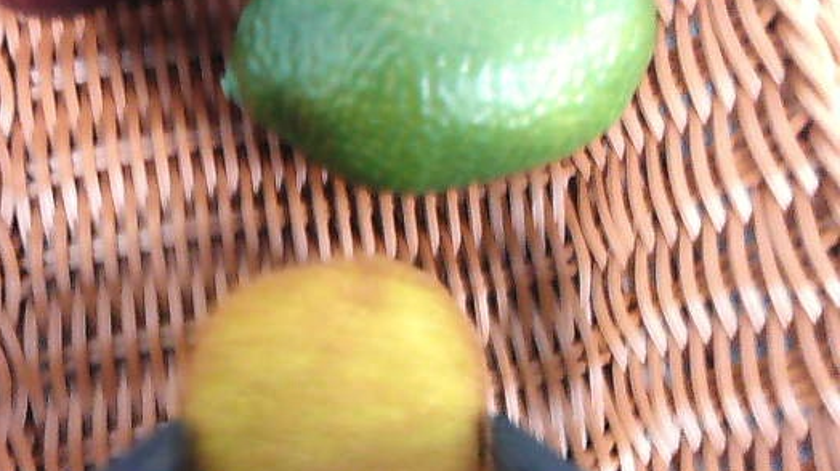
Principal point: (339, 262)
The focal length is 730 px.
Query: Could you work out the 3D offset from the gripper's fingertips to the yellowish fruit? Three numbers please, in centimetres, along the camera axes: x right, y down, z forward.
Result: (-0.2, -0.1, -0.7)
